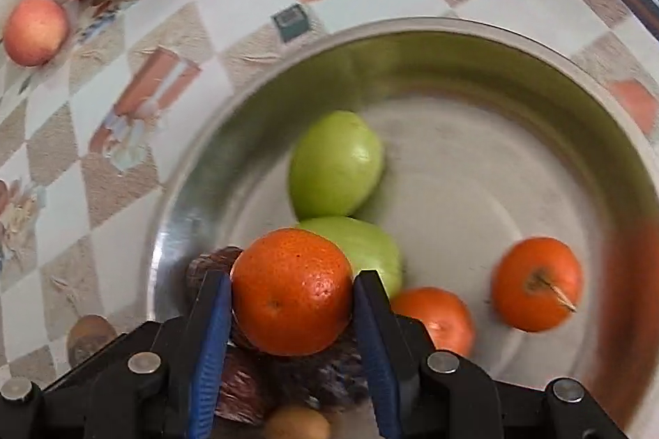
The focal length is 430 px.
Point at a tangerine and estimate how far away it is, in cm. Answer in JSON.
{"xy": [291, 283], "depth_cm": 11.4}
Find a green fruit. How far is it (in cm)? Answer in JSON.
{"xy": [337, 157], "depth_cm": 17.2}
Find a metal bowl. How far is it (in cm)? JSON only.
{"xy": [504, 142], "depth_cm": 17.2}
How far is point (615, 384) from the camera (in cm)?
11.0
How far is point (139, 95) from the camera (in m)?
0.280
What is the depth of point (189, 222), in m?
0.205
